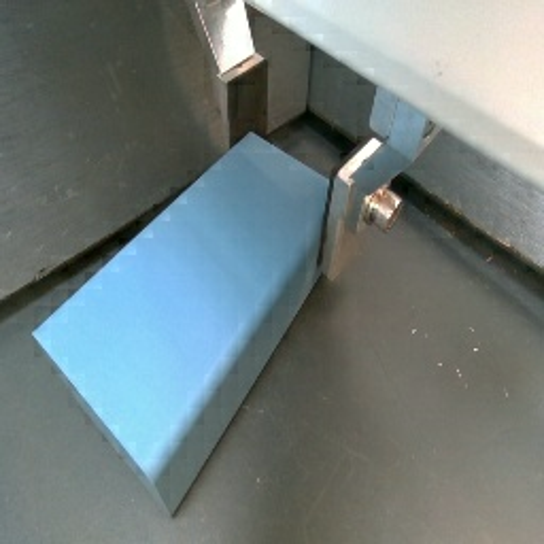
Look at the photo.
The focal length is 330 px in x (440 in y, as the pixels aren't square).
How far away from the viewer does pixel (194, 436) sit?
About 0.101 meters.

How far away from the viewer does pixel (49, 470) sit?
About 0.105 meters.

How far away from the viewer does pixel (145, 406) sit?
About 0.097 meters.

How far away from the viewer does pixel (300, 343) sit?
About 0.133 meters.

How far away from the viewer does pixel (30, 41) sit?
About 0.131 meters.

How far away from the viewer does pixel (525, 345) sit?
About 0.136 meters.

